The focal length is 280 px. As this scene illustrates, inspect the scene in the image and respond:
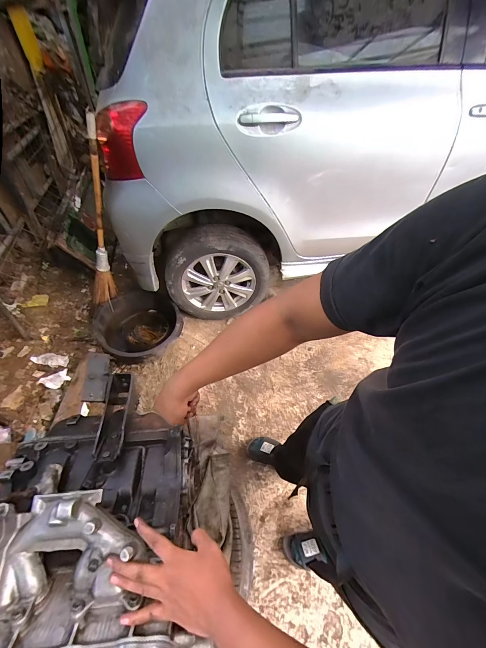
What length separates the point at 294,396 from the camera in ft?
4.732

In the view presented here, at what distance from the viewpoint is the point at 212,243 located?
4.360 ft

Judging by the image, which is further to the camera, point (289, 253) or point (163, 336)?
point (163, 336)

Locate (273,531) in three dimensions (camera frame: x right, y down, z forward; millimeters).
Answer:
(115, 793, 1087)

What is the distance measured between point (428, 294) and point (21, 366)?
1.732m

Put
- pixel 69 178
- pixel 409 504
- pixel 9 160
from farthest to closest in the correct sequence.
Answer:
pixel 69 178
pixel 9 160
pixel 409 504

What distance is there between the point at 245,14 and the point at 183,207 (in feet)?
2.188

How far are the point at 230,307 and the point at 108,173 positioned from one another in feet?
2.833

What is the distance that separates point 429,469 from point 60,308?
1.884m

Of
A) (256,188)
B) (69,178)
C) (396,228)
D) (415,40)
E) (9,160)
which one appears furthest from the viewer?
(69,178)

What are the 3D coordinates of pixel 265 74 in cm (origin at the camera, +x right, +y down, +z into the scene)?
(7.5, -82.5, 94.1)

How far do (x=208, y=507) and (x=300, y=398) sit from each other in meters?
0.857

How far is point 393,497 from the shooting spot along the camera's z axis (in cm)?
23.4

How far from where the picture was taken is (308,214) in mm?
1567

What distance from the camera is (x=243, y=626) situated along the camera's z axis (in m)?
0.320

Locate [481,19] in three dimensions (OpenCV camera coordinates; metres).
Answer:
(1.081, -1.378, 1.289)

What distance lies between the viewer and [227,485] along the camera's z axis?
0.679 metres

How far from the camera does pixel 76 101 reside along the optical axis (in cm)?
213.9

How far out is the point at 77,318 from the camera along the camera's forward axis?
167.2cm

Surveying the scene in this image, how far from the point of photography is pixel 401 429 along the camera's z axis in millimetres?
227

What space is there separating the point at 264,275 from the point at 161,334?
651mm

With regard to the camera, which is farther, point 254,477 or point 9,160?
point 9,160

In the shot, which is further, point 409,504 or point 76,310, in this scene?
point 76,310
